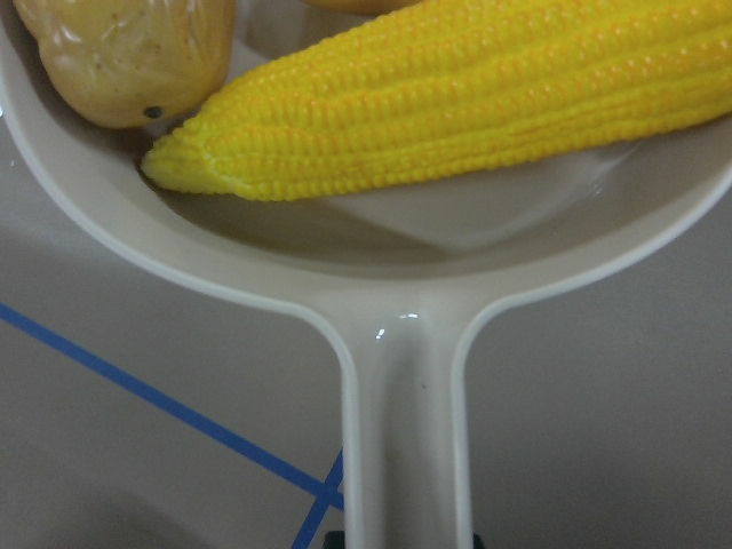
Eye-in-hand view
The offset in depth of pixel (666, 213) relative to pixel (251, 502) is -22cm.
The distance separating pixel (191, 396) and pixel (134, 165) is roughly 26cm.
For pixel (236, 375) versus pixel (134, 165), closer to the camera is pixel (134, 165).
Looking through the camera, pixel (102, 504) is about 36cm away.
